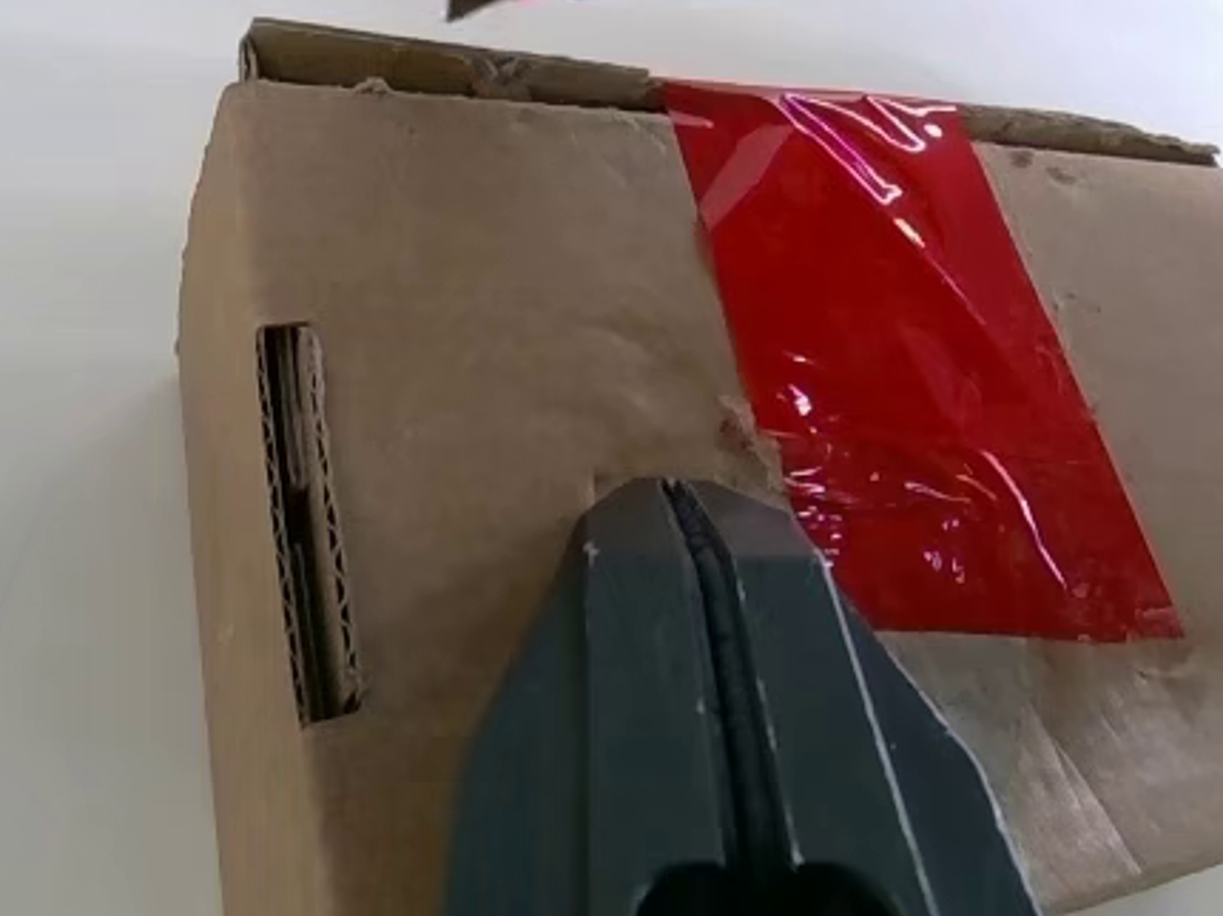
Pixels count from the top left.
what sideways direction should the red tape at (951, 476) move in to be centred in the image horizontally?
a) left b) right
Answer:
a)
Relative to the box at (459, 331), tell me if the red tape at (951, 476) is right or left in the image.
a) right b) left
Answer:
a)
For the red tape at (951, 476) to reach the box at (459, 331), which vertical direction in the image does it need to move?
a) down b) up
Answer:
b)
